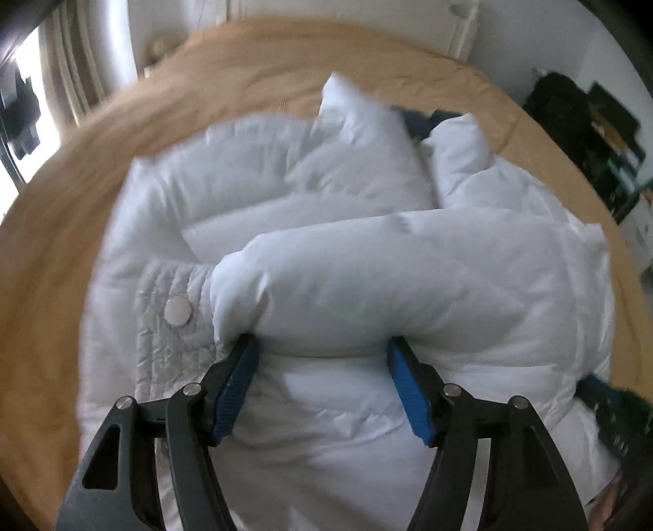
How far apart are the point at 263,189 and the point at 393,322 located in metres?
0.11

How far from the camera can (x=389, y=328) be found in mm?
103

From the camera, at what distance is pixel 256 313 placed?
95 millimetres

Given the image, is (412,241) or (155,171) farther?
(155,171)

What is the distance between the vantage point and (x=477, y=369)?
10.6 cm

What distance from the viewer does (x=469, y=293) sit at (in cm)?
10.0

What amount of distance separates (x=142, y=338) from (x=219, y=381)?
0.191 feet

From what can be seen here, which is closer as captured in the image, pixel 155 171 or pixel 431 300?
pixel 431 300

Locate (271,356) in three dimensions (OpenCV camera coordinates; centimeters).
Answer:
(-2.4, 3.7, 10.8)

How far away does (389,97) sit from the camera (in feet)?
1.03

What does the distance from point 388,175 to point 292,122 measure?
0.293 ft

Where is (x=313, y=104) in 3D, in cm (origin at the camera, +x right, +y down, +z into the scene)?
(-1.3, -21.6, 26.5)

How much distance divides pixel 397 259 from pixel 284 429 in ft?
0.28

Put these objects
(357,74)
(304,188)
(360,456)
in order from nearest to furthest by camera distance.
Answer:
(360,456) < (304,188) < (357,74)

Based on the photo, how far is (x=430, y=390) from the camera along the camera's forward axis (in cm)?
6.9

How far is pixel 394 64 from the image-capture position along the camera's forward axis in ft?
1.57

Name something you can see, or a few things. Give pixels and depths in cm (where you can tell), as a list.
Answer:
- puffy white quilted jacket [335, 229]: 10.2 cm
- padded sleeve [367, 282]: 9.5 cm
- round silver snap [178, 311]
- tan bedspread [82, 172]

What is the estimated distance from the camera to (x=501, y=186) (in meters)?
0.18
